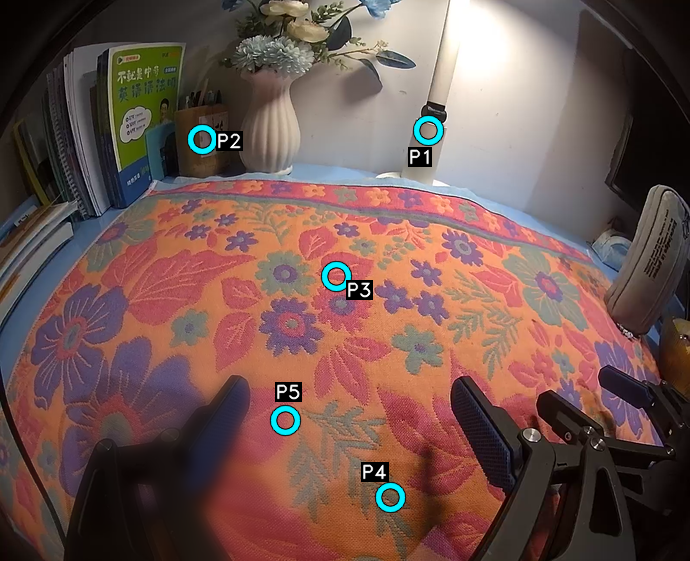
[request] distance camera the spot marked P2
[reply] Approximately 301 millimeters
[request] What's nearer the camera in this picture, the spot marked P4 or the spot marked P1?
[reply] The spot marked P4
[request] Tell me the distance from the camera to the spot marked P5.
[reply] Approximately 119 millimeters
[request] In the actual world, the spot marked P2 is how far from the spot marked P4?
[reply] Approximately 463 millimeters
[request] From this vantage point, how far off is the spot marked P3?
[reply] Approximately 197 millimeters
